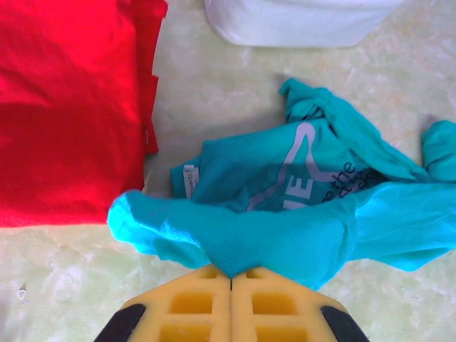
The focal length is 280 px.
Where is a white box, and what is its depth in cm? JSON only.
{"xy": [252, 23], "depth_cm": 30.1}
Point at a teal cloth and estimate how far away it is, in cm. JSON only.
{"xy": [363, 202], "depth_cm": 27.6}
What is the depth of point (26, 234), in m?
0.261
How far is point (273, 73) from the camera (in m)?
0.347
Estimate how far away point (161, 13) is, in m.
0.245
